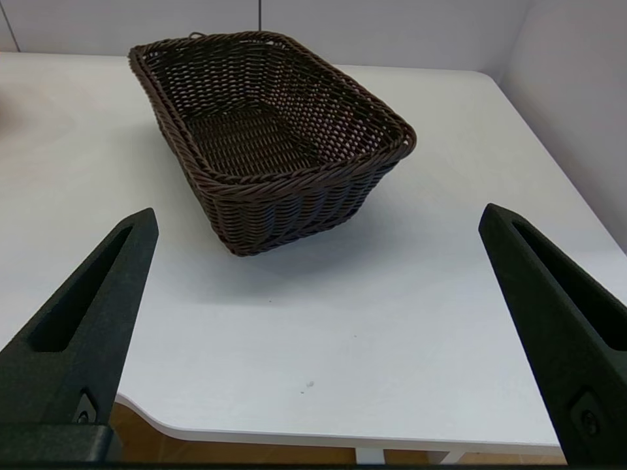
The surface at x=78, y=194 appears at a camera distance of 44 cm.
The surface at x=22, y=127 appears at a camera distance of 53 cm.
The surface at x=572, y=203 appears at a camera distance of 49 cm.
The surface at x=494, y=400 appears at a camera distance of 31 cm.
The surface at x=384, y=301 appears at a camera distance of 36 cm.
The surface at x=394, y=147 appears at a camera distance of 36 cm.
